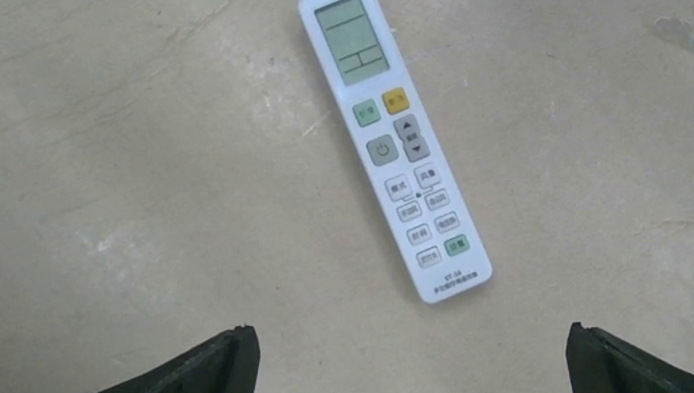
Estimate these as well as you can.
Question: How far is it from point (36, 66) over to point (691, 219)? Measure in cm. Round it. Just the number.
Answer: 32

Question: Say how far point (466, 390) is from point (392, 78). Measure in cm. Round it. Just the number.
Answer: 15

Question: Depth reading at point (626, 301)? Measure in cm. Round it. Just the number.
Answer: 27

